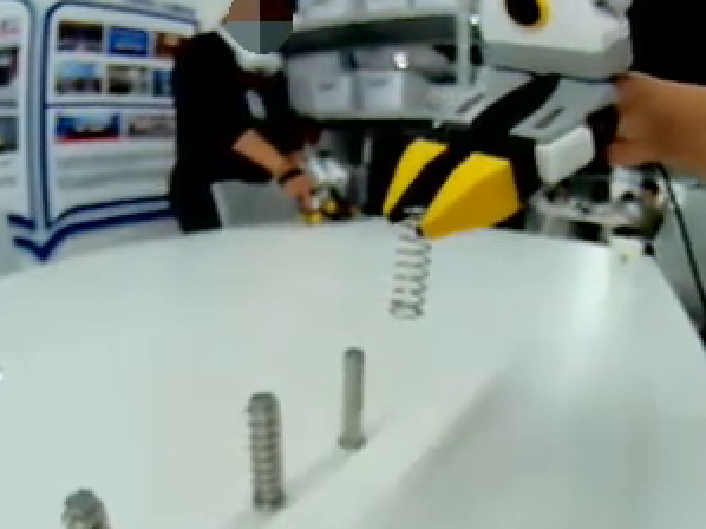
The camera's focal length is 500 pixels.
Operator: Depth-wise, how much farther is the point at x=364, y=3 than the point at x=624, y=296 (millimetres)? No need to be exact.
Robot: 1764 mm
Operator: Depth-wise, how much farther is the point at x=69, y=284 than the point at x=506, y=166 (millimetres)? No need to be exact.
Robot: 517 mm
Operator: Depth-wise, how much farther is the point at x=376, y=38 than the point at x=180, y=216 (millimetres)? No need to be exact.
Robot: 1156 mm
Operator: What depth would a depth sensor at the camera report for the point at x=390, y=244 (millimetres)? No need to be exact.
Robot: 1110 mm
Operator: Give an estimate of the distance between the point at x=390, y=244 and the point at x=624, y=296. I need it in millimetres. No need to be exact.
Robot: 522 mm
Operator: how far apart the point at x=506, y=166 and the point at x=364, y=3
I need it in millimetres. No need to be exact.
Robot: 2698 mm
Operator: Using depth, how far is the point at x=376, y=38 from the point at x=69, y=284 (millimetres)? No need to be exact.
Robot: 2489 mm
